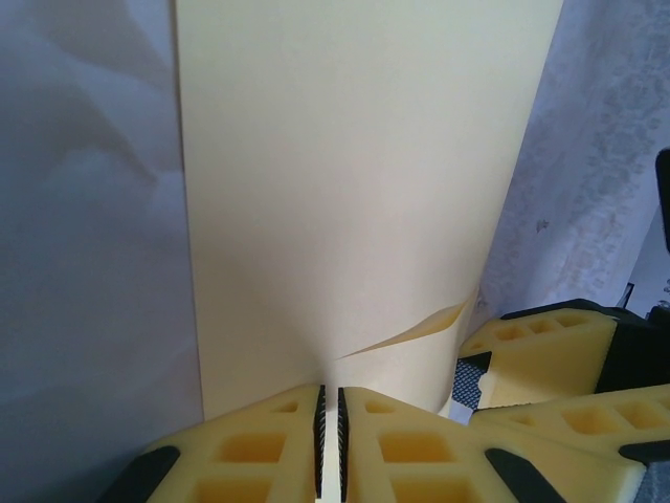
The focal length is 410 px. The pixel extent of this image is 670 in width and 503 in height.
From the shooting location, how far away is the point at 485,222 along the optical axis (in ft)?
0.430

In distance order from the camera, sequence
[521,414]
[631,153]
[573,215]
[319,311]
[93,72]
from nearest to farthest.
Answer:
[93,72], [319,311], [521,414], [573,215], [631,153]

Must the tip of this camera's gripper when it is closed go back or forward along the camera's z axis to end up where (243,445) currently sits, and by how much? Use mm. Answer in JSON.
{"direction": "back", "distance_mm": 22}

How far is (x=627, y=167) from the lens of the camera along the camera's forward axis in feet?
0.884

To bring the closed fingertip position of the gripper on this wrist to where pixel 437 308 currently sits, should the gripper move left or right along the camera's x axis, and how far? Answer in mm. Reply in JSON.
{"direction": "right", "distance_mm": 32}

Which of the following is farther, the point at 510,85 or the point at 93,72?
the point at 510,85

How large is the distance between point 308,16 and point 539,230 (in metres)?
0.152

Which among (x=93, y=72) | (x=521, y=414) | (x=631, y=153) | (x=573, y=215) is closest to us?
(x=93, y=72)

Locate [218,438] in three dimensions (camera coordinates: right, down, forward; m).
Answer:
(-0.018, 0.030, 0.068)

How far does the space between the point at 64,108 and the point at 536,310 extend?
0.173 meters

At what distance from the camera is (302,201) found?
0.070 meters

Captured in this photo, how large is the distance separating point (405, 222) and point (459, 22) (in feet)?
0.142

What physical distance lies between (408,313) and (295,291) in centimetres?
4.5

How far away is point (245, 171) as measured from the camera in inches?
2.40

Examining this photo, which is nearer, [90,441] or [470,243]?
[90,441]

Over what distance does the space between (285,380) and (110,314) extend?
4.0cm

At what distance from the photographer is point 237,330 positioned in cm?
7.0

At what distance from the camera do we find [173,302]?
0.197ft

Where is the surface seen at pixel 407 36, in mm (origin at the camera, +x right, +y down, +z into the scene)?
(15, -40, 75)

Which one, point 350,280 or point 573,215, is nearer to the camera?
point 350,280

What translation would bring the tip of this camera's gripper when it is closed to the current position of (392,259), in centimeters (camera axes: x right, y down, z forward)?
(1.4, -3.3, 0.3)

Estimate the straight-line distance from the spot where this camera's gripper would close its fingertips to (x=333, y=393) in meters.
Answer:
0.004

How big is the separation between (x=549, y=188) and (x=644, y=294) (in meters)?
0.571

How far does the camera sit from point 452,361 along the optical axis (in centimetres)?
14.5

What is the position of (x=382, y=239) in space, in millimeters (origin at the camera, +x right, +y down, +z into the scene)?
(12, -3, 92)

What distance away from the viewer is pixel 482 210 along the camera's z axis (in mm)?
126

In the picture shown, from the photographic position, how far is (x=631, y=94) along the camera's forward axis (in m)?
0.215
